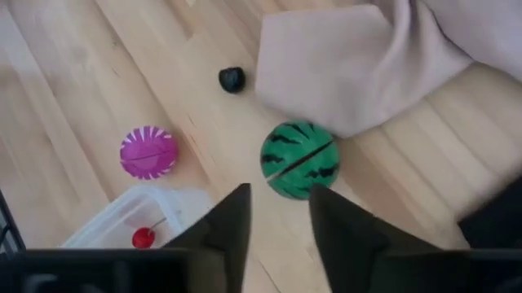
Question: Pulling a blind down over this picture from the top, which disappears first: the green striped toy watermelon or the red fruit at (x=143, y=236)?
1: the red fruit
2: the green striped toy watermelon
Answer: 2

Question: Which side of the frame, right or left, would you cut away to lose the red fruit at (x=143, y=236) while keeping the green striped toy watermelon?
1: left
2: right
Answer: 1

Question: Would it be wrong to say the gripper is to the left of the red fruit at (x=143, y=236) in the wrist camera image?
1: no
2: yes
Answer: 2

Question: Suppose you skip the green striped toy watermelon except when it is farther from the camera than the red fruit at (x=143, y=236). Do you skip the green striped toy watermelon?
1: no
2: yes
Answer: 2

